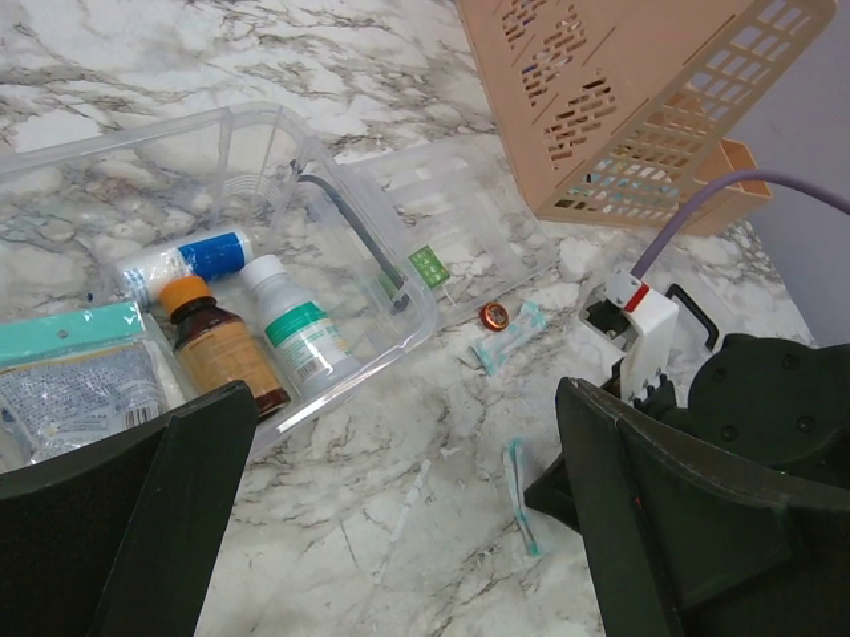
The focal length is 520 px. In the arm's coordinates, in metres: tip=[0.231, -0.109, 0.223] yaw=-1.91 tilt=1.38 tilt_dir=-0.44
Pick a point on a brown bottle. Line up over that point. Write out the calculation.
Brown bottle: at (217, 351)
Spot straight below the gripper: (264, 501)
Offset right in the picture ≈ -0.045 m
Offset up in the picture ≈ 0.074 m
Picture right, in the arm's axes = (cos(yaw), sin(yaw)) = (cos(-1.91), sin(-1.91)) = (-0.333, -0.943)
Picture up, in the arm's axes = (-sin(yaw), cos(yaw)) = (0.943, -0.333)
Move = offset right × picture right + offset up × picture up = -0.045 × (-0.333, -0.943) + 0.074 × (0.943, -0.333) = (0.085, 0.018) m
New position = tip + move = (0.231, -0.109) + (0.085, 0.018) = (0.316, -0.091) m
Length of the move = √(0.085² + 0.018²) = 0.087 m
Lined up to begin with (within 0.02 m)? 0.087 ≥ 0.02, so no
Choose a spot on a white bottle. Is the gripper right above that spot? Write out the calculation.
White bottle: at (311, 351)
Spot straight below the gripper: (264, 501)
Offset right in the picture ≈ 0.009 m
Offset up in the picture ≈ 0.085 m
Picture right, in the arm's axes = (cos(yaw), sin(yaw)) = (cos(-1.91), sin(-1.91)) = (-0.333, -0.943)
Picture up, in the arm's axes = (-sin(yaw), cos(yaw)) = (0.943, -0.333)
Move = offset right × picture right + offset up × picture up = 0.009 × (-0.333, -0.943) + 0.085 × (0.943, -0.333) = (0.077, -0.037) m
New position = tip + move = (0.231, -0.109) + (0.077, -0.037) = (0.308, -0.146) m
Length of the move = √(0.077² + (-0.037)²) = 0.085 m
Lined up (within 0.02 m)? 0.085 ≥ 0.02, so no
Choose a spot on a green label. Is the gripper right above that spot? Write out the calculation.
Green label: at (306, 315)
Spot straight below the gripper: (264, 501)
Offset right in the picture ≈ 0.003 m
Offset up in the picture ≈ 0.107 m
Picture right, in the arm's axes = (cos(yaw), sin(yaw)) = (cos(-1.91), sin(-1.91)) = (-0.333, -0.943)
Picture up, in the arm's axes = (-sin(yaw), cos(yaw)) = (0.943, -0.333)
Move = offset right × picture right + offset up × picture up = 0.003 × (-0.333, -0.943) + 0.107 × (0.943, -0.333) = (0.100, -0.038) m
New position = tip + move = (0.231, -0.109) + (0.100, -0.038) = (0.331, -0.147) m
Length of the move = √(0.100² + (-0.038)²) = 0.107 m
Lined up (within 0.02 m)? 0.107 ≥ 0.02, so no
